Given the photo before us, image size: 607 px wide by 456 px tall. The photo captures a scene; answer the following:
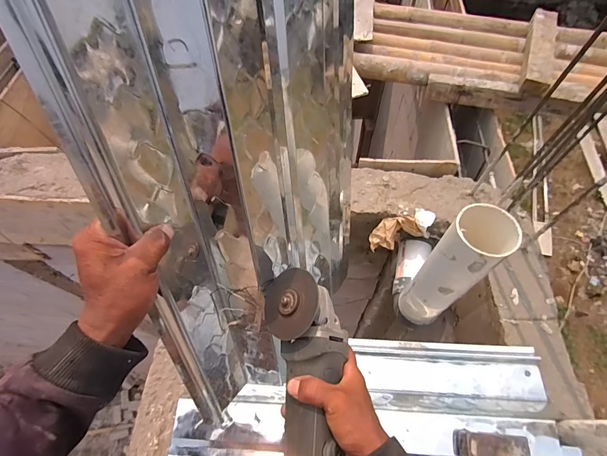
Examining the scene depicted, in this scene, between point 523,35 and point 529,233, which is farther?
point 523,35

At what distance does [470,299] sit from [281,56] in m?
0.654

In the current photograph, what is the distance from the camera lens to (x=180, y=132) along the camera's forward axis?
12.13 inches

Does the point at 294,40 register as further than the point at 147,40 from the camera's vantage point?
Yes

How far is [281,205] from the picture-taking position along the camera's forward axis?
0.396 metres

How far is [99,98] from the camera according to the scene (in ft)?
0.822

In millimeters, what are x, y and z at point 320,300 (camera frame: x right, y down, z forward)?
(21, 87, 403)

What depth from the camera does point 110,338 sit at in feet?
0.926

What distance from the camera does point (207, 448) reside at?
50.8 cm

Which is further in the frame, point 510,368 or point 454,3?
point 454,3

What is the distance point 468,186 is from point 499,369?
392 mm

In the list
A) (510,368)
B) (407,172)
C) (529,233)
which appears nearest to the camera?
(510,368)

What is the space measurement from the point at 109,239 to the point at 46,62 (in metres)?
0.136

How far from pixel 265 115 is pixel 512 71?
0.857 metres

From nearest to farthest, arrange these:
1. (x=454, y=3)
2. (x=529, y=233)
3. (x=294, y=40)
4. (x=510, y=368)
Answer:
(x=294, y=40) → (x=510, y=368) → (x=529, y=233) → (x=454, y=3)

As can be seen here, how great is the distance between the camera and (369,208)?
0.753 metres

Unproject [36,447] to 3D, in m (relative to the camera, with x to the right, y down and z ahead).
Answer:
(-0.202, 0.166, 0.254)

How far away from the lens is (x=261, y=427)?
20.18 inches

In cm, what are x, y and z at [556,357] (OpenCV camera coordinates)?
(44.1, 22.5, 58.5)

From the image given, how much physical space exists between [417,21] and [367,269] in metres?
0.750

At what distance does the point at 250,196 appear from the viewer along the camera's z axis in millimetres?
352

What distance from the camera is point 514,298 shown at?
0.633 metres

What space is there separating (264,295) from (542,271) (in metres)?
0.572
